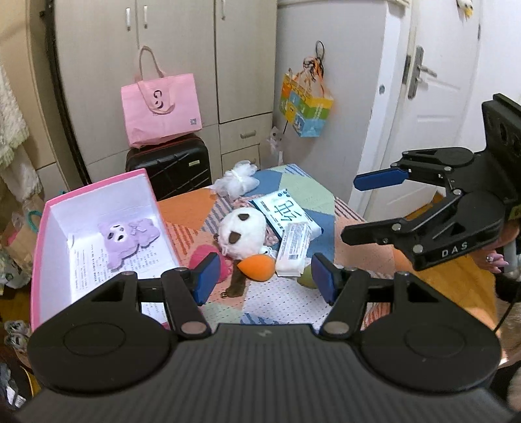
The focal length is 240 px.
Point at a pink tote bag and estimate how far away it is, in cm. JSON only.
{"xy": [160, 109], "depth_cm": 86.5}
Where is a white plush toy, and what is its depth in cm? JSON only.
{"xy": [243, 229], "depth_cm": 34.9}
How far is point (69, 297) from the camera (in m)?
0.270
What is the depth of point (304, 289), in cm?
34.3
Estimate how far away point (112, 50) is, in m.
0.691
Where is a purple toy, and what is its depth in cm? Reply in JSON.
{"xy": [123, 238], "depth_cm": 34.9}
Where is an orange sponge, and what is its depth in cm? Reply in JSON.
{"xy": [257, 267], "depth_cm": 33.7}
